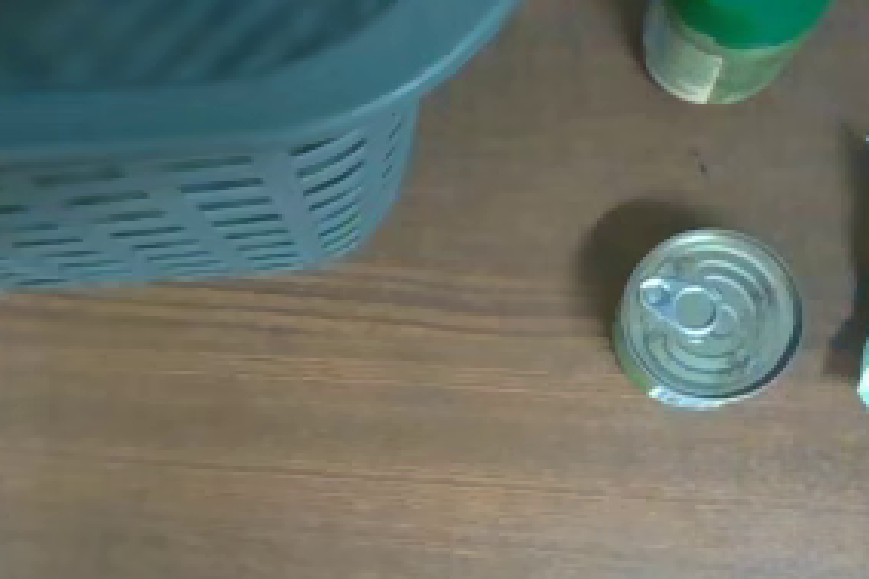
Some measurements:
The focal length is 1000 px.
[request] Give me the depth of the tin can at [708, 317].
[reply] Approx. 429 mm.
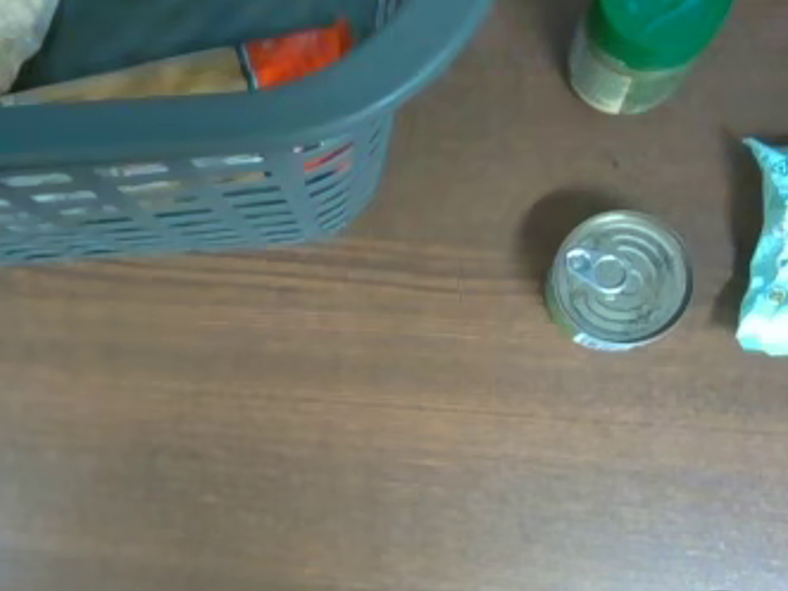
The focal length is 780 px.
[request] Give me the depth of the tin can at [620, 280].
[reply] Approx. 429 mm.
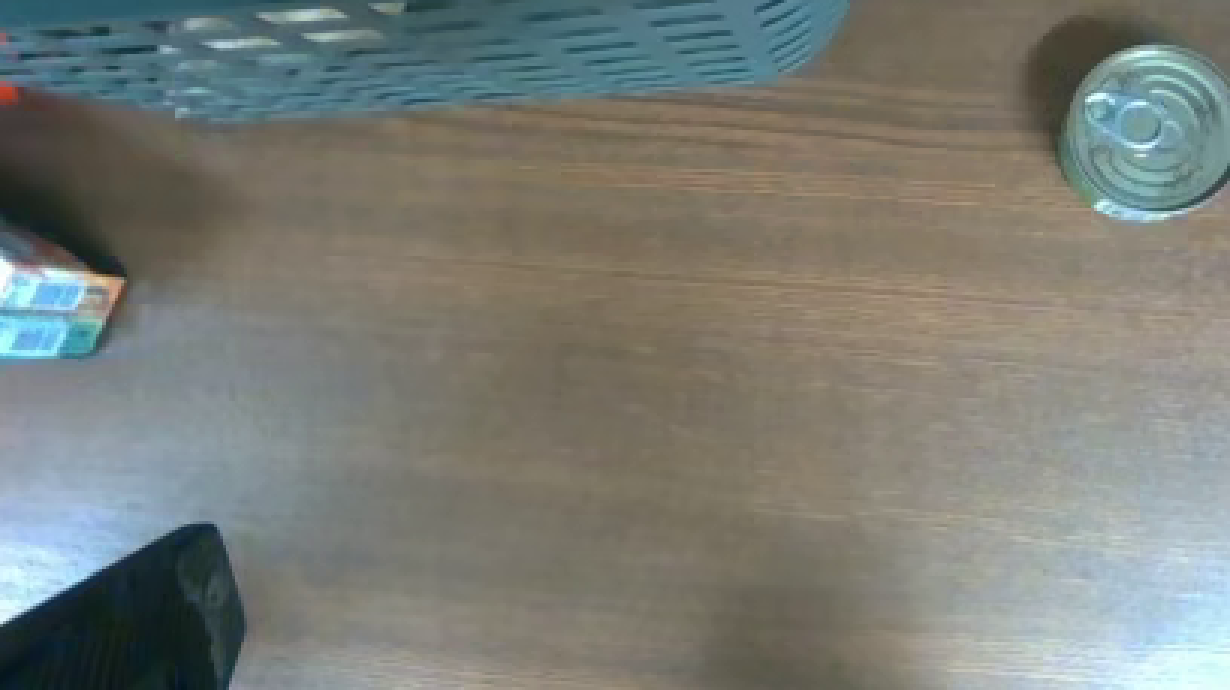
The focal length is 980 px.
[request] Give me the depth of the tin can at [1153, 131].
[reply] Approx. 430 mm.
